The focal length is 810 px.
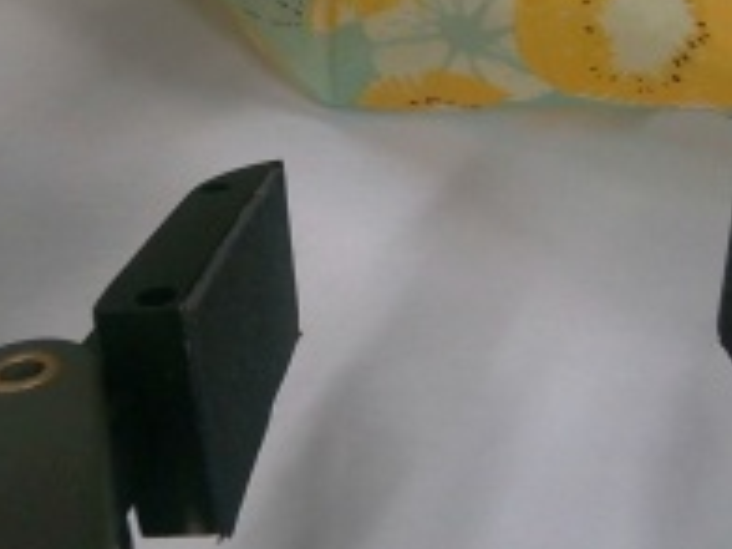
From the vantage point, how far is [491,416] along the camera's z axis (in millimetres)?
146

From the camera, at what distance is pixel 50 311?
0.485 ft

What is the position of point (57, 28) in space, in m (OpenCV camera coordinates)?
(-0.064, -0.052, 0.174)

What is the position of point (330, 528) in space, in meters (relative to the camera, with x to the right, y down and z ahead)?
(-0.005, 0.042, 0.136)

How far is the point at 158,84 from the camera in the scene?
17.1 centimetres

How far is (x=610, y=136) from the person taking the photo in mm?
176

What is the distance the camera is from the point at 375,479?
14.0 cm

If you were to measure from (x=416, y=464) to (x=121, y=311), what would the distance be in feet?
0.253

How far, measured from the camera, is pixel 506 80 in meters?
0.150

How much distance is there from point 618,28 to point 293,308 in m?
0.071

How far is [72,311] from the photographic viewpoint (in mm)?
148

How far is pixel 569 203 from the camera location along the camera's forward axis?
0.550 ft

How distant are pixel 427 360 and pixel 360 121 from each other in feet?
0.179

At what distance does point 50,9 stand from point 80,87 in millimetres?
22

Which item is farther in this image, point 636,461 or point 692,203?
point 692,203

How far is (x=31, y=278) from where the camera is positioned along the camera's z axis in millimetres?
150

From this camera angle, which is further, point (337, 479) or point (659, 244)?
point (659, 244)

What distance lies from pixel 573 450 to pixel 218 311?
85 mm

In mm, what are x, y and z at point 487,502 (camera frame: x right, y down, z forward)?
(21, 39, 139)

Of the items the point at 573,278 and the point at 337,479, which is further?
the point at 573,278

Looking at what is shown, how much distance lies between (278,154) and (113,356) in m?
0.093
